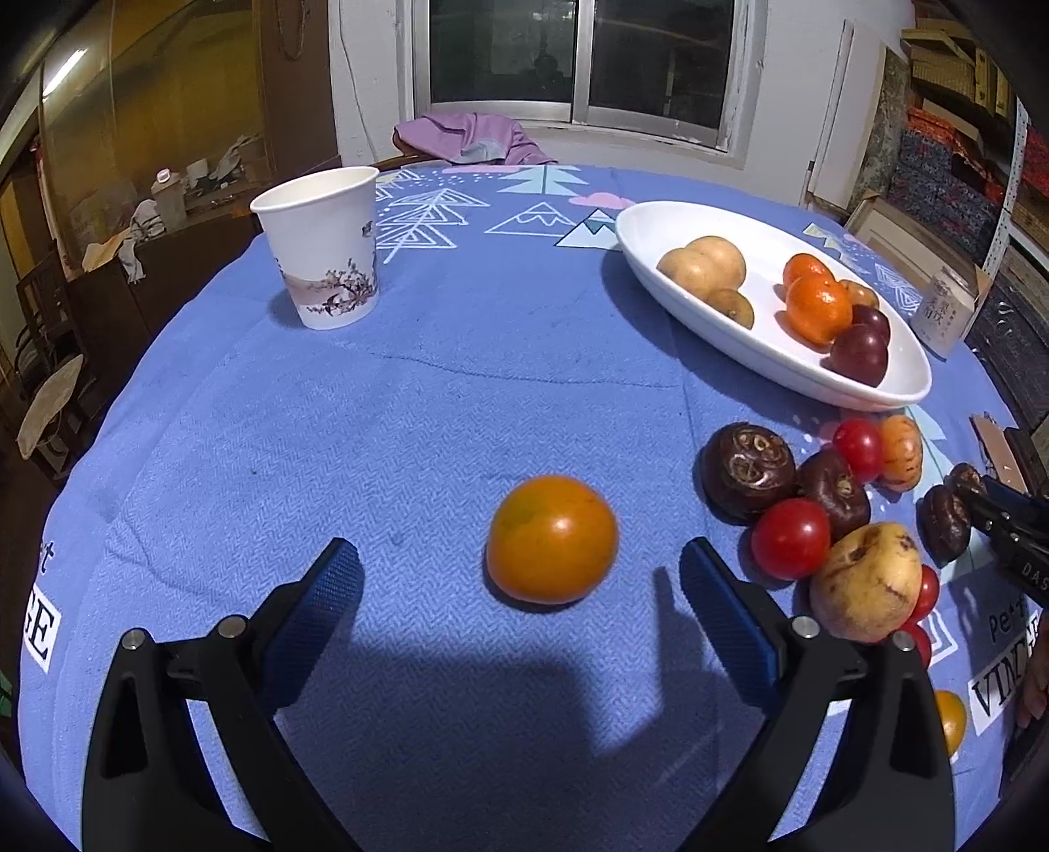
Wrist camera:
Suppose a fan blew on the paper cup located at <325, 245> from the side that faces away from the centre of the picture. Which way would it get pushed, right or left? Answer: Right.
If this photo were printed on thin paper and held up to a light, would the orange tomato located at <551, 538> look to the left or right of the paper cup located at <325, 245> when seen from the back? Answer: Left.
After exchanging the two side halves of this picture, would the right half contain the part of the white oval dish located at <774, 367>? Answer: No.
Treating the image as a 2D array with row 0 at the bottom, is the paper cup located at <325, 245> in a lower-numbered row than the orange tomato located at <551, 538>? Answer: No.
